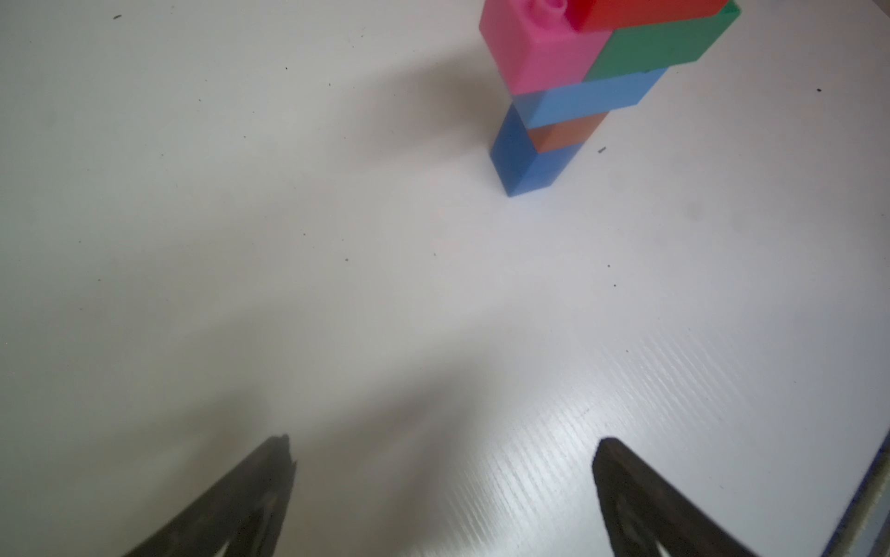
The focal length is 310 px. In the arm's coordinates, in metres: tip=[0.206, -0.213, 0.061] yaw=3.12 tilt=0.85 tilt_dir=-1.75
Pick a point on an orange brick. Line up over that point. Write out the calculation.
Orange brick: pixel (563, 134)
Going straight down, the gripper lands at: (424, 437)
Error right in the image ~ 0.056 m
Error up in the image ~ 0.124 m
Image right, in the arm's axes = (cos(yaw), sin(yaw)) = (cos(3.12), sin(3.12)) = (-1.000, 0.022)
Image up, in the arm's axes = (-sin(yaw), cos(yaw)) = (-0.022, -1.000)
Move = error right * image right + error up * image up = 0.056 * (-1.000, 0.022) + 0.124 * (-0.022, -1.000) = (-0.059, -0.123) m
New position = tip + move = (0.206, -0.213) + (-0.059, -0.123) = (0.147, -0.336) m
Distance to move = sqrt((-0.059)**2 + (-0.123)**2) = 0.136 m
Lined up before the move (within 0.02 m)? 0.136 >= 0.02, so no
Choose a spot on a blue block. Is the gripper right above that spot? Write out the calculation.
Blue block: pixel (548, 107)
Going straight down, the gripper lands at: (424, 437)
Error right in the image ~ 0.038 m
Error up in the image ~ 0.117 m
Image right, in the arm's axes = (cos(yaw), sin(yaw)) = (cos(3.12), sin(3.12)) = (-1.000, 0.022)
Image up, in the arm's axes = (-sin(yaw), cos(yaw)) = (-0.022, -1.000)
Move = error right * image right + error up * image up = 0.038 * (-1.000, 0.022) + 0.117 * (-0.022, -1.000) = (-0.041, -0.116) m
New position = tip + move = (0.206, -0.213) + (-0.041, -0.116) = (0.165, -0.329) m
Distance to move = sqrt((-0.041)**2 + (-0.116)**2) = 0.123 m
Lined up (within 0.02 m)? 0.123 >= 0.02, so no
